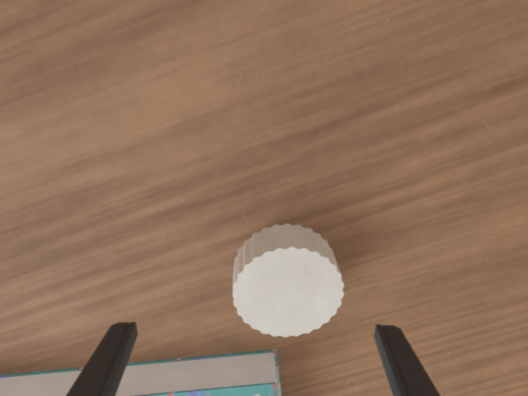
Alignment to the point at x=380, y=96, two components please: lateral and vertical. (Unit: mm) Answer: right 55, up 54
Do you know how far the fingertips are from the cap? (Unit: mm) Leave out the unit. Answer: 66
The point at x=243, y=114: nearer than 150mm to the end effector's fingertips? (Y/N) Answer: Y
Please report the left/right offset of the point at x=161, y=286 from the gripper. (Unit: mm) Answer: left 53
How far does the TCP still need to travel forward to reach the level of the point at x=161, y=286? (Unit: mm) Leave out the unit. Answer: 78
